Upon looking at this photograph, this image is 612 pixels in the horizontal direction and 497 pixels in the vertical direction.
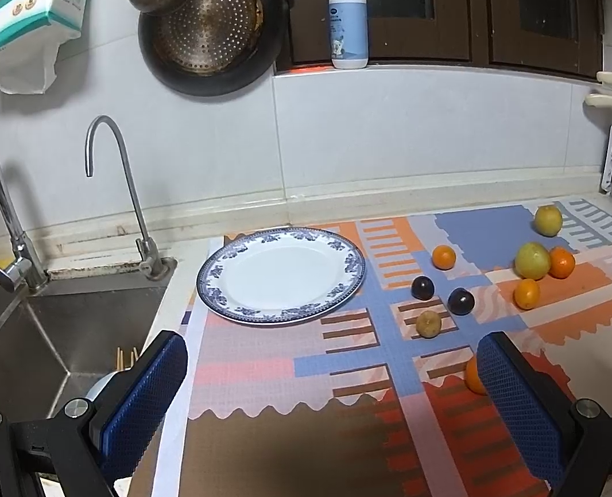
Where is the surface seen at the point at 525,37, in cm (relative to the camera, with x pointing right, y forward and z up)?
(43.2, 50.8, 42.1)

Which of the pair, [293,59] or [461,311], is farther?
[293,59]

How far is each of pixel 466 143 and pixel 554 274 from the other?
288 mm

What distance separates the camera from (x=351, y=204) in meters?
0.58

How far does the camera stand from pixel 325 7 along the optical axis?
19.18 inches

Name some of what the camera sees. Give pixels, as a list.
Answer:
- sink (9, 349)

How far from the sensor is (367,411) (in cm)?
26.9

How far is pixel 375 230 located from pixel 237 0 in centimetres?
39.8

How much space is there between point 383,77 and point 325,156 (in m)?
0.16

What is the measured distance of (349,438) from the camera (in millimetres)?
249

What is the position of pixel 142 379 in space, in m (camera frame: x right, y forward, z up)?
(-0.044, 0.083, -0.035)

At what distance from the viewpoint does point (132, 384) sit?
8.0cm

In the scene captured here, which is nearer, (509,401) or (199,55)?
(509,401)

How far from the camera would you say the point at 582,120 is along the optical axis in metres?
0.53

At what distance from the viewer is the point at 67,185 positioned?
1.755ft

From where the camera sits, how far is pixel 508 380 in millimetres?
82

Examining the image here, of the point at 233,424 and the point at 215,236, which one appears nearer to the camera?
the point at 233,424

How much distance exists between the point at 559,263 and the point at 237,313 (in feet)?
1.32
